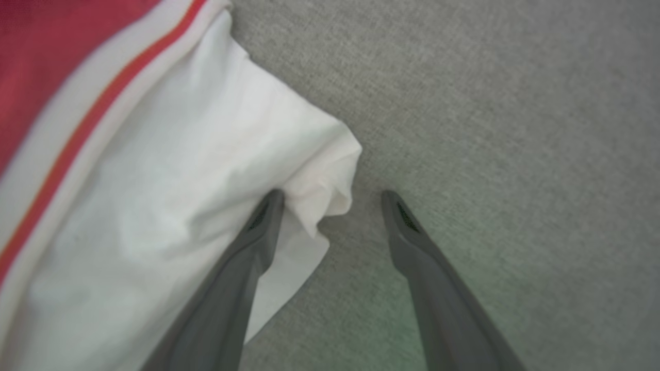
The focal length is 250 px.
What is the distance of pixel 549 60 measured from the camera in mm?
94

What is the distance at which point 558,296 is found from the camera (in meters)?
0.104

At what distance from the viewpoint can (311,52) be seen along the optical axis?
86 mm

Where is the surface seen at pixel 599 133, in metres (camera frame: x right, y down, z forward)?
(0.113, -0.020, 0.098)

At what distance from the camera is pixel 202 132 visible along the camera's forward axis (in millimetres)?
89

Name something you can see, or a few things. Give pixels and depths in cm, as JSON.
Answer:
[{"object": "sleeve", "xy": [181, 155], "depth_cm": 9.0}]

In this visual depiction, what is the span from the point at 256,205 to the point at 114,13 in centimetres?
7.8

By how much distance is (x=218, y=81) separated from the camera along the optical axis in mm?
86

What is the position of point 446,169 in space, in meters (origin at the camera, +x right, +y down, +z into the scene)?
(0.044, -0.005, 0.093)

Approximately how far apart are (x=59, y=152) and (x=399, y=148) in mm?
116

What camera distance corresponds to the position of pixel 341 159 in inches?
3.54

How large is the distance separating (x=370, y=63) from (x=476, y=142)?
0.161 feet

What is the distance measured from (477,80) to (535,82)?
25 mm

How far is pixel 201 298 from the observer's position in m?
0.063

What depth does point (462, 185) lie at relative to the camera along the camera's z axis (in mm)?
94
